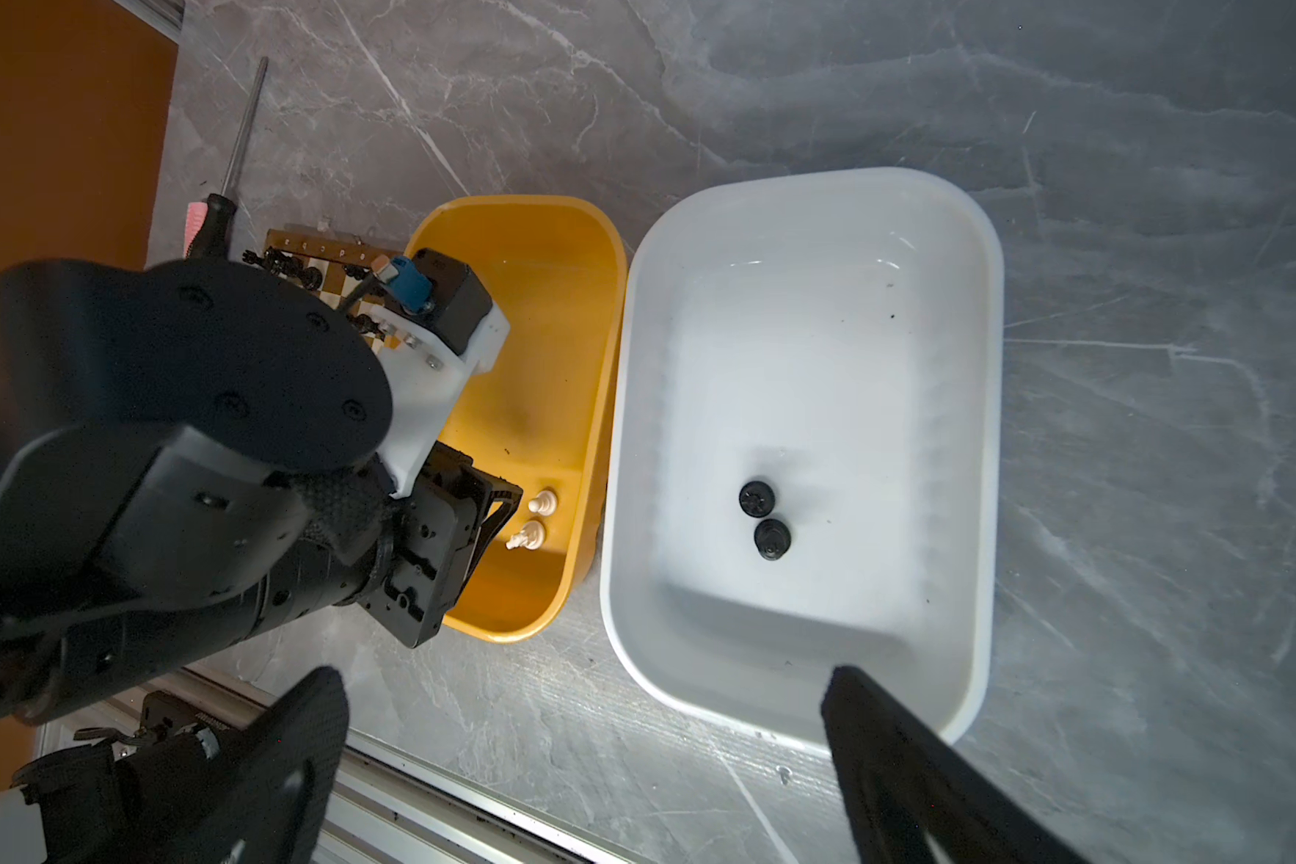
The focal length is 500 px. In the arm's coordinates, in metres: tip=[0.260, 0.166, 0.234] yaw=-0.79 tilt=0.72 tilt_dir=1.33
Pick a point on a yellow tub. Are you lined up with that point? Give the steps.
Yellow tub: pixel (533, 415)
Spot straight below the gripper: (731, 546)
Error right in the image: about -0.134 m
Error up in the image: about 0.079 m
Image right, in the arm's axes = (cos(yaw), sin(yaw)) = (cos(-0.79), sin(-0.79)) = (0.704, -0.710)
Image up, in the arm's axes = (-sin(yaw), cos(yaw)) = (0.710, 0.704)
Move = error right * image right + error up * image up = -0.134 * (0.704, -0.710) + 0.079 * (0.710, 0.704) = (-0.038, 0.151) m
Target = tip + move = (0.260, 0.166) + (-0.038, 0.151) = (0.222, 0.317) m
Length of the move = sqrt((-0.038)^2 + 0.151^2) = 0.156 m
Lined up (within 0.02 m)? 0.156 >= 0.02, so no
